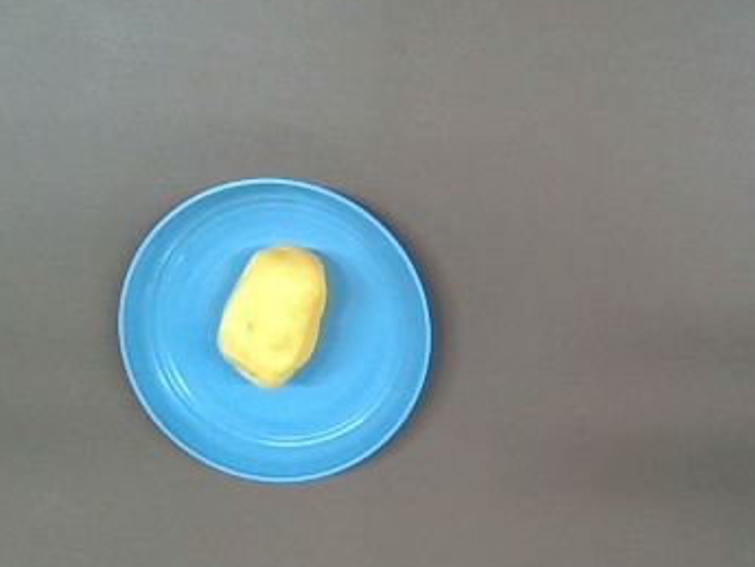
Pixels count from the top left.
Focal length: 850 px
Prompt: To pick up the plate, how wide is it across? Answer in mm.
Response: 199mm

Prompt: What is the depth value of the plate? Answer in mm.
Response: 567mm

